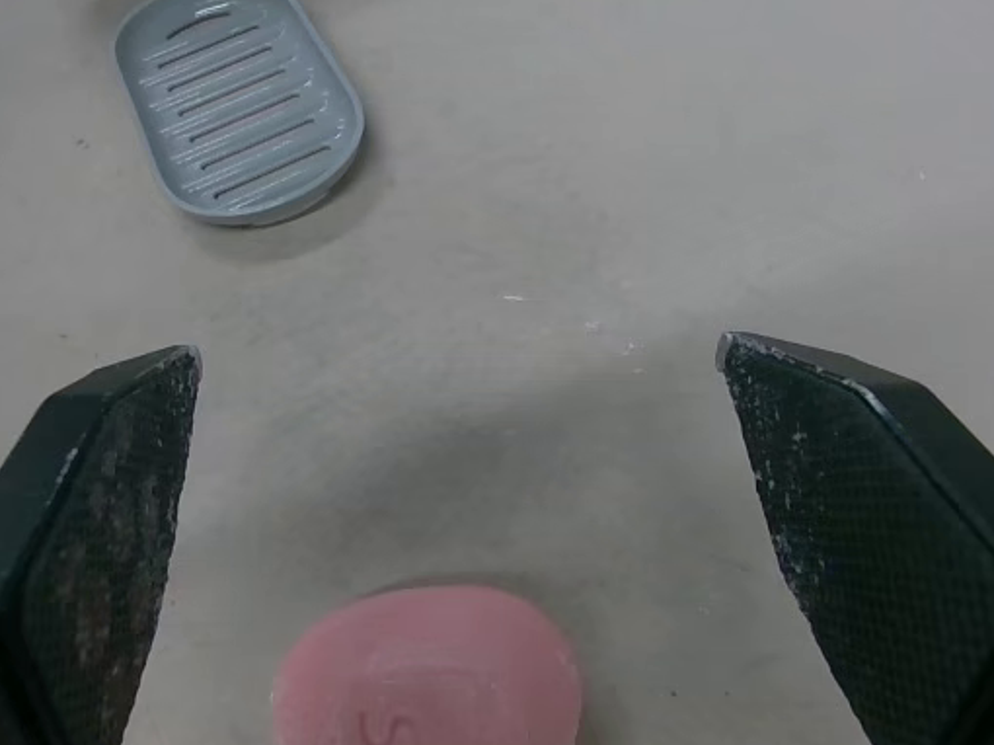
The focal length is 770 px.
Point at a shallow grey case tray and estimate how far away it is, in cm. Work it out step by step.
Pixel: (248, 106)
Endpoints: (145, 134), (335, 65)
Apparent size = √((335 − 145)² + (134 − 65)²) = 202 px
Real size ≈ 5.4 cm
Distance = focal length × real size / apparent size = 770 × 5.4 / 202 = 20.6 cm
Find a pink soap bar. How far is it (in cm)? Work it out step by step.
Pixel: (447, 671)
Endpoints: (279, 672), (577, 672)
Apparent size = 577 − 279 = 298 px
Real size ≈ 4.5 cm
Distance = focal length × real size / apparent size = 770 × 4.5 / 298 = 11.6 cm
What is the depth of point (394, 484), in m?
0.143
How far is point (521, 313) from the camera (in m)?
0.161
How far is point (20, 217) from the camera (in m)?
0.194
